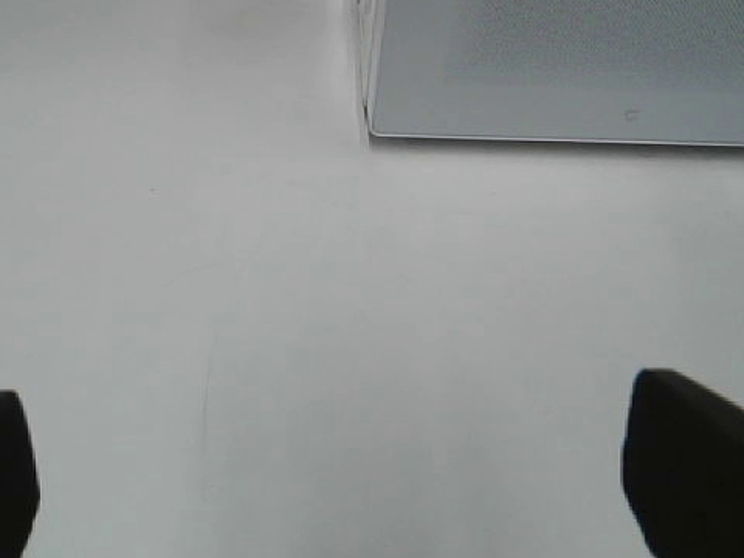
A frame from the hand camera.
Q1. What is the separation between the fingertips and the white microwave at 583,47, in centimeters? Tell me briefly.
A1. The distance separating the white microwave at 583,47 from the fingertips is 41.8 cm.

